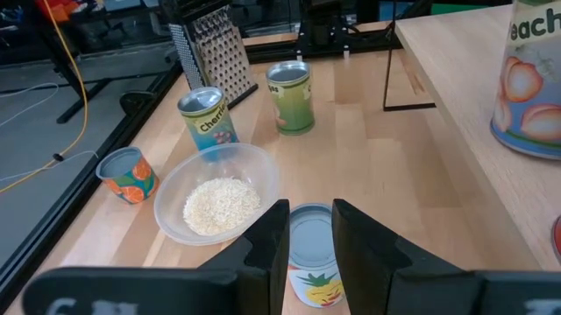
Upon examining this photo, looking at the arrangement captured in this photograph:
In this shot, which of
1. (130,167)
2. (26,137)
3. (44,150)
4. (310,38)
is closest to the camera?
(130,167)

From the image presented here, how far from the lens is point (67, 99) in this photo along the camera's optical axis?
9.682ft

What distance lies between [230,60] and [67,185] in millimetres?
2005

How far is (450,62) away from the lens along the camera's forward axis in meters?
0.282

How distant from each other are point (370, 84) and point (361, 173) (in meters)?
0.239

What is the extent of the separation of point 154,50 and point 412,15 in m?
3.617

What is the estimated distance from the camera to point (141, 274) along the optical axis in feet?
0.117

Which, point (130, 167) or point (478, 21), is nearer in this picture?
point (478, 21)

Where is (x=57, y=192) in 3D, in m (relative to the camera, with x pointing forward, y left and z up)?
(1.898, 1.526, -0.214)

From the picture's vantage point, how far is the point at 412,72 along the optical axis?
557 mm

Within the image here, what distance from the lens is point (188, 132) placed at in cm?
53.2

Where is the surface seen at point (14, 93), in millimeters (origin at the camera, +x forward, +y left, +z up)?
(3319, 3172, 797)

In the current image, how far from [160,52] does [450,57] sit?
3.713 meters

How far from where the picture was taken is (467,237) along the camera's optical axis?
30.1 cm

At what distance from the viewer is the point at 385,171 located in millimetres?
385

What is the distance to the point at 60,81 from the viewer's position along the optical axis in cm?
330.2

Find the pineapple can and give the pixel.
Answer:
(308, 263)

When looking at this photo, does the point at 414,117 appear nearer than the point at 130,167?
No
